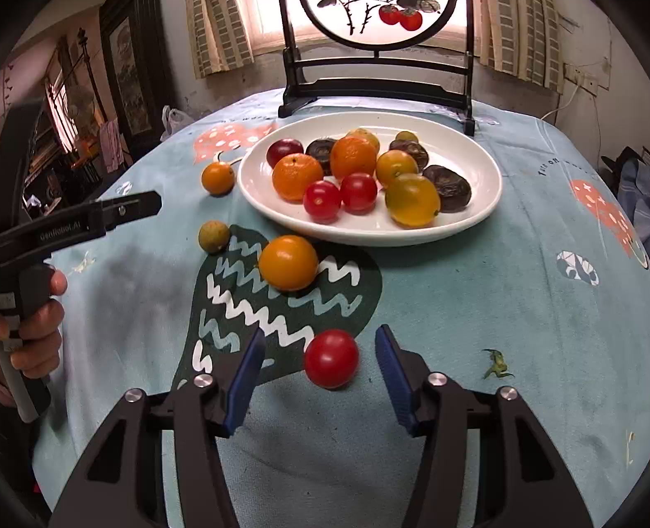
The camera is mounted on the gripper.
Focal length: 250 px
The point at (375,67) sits 80.7 centimetres from the camera.
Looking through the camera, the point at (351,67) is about 84.1 centimetres away.
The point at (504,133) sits 31.7 centimetres from the camera.
